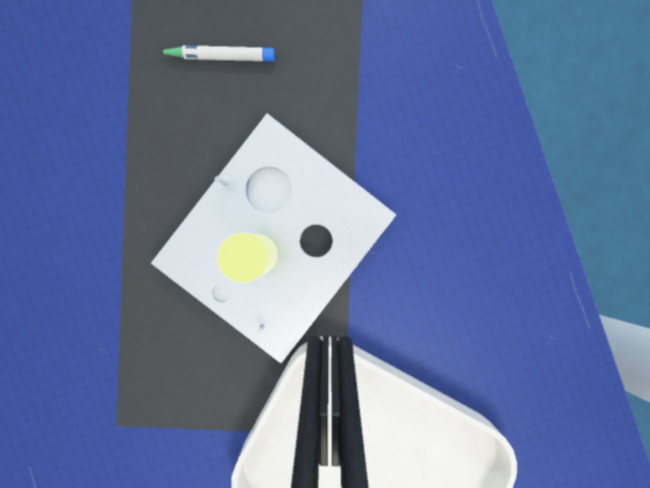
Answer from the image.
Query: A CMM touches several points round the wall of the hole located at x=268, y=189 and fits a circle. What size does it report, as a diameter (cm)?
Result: 4.2 cm
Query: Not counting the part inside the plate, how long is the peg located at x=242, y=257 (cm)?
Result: 5.8 cm
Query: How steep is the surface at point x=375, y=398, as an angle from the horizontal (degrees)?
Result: 0 deg
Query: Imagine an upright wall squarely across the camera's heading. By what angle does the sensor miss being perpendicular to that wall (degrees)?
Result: 1 deg
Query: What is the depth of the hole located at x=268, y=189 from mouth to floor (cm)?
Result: 1.0 cm
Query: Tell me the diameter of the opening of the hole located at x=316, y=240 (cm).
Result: 3.0 cm
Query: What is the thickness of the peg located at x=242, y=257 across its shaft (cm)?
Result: 3.7 cm
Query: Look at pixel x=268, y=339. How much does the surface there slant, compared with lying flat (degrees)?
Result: 0 deg
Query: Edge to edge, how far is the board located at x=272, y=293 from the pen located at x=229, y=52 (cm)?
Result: 5.1 cm
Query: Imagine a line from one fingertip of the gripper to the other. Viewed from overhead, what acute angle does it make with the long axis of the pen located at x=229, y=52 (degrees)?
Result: 1 deg
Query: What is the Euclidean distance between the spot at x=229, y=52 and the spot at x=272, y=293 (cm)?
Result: 22.0 cm
